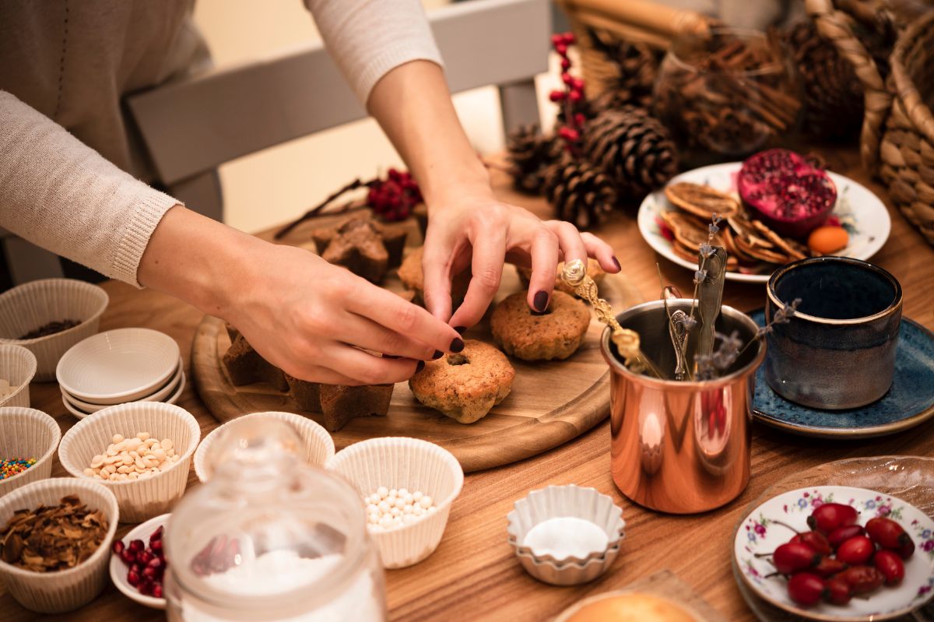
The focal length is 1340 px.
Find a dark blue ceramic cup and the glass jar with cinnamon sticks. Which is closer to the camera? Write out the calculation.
Dark blue ceramic cup: pixel (832, 332), depth ≈ 75.9 cm
Glass jar with cinnamon sticks: pixel (725, 93), depth ≈ 102.7 cm
Compare the depths: 75.9 < 102.7
Closer to the camera: dark blue ceramic cup
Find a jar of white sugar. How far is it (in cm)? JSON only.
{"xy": [271, 539], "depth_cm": 64.8}
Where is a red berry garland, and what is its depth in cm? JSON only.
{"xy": [378, 198], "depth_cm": 103.9}
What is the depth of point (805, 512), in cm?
72.2
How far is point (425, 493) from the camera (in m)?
0.76
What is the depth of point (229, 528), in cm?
64.5
